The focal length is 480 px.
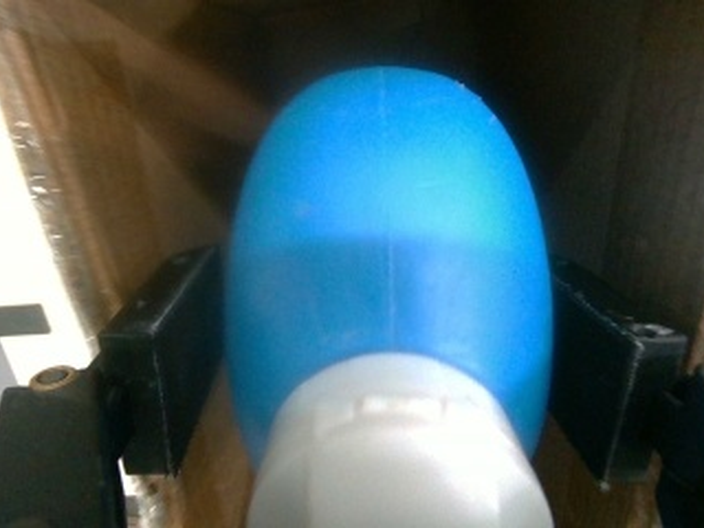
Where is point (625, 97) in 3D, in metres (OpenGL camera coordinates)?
(0.050, 0.031, -0.091)

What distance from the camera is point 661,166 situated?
82 mm

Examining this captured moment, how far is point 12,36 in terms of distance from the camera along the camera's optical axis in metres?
0.061

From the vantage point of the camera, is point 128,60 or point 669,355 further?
point 128,60

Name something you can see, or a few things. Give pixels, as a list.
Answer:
- blue bottle [386,251]
- white cap [397,452]

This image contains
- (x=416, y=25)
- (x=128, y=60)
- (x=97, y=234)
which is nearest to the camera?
(x=97, y=234)

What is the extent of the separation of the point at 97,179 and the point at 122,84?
2.1cm

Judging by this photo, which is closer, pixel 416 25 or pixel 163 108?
pixel 163 108

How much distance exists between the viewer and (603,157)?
0.325ft

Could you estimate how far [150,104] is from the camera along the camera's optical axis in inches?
3.71

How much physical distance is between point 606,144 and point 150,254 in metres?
0.089

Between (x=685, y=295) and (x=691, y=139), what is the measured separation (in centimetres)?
2.5

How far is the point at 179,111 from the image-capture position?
0.106 metres

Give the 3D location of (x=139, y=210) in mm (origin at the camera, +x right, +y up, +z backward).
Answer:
(-39, 10, -86)

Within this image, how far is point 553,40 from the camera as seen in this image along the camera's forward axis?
124 mm

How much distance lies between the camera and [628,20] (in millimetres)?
91

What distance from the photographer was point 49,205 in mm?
61

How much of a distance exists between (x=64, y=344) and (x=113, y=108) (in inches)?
10.28
